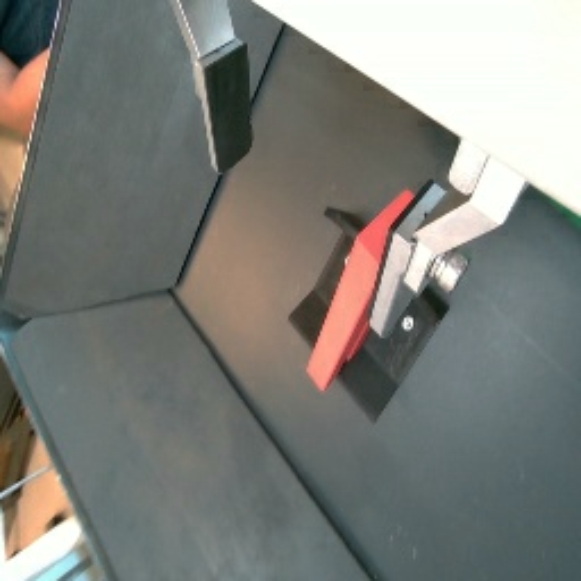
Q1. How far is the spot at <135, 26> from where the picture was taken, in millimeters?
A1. 386 mm

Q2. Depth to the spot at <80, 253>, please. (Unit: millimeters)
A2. 477 mm

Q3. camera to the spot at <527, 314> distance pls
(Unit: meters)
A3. 0.308 m

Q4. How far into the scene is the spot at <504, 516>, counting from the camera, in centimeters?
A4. 32.4 cm

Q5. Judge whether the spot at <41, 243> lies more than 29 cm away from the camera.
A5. yes

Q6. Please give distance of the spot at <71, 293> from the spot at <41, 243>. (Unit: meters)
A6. 0.063 m

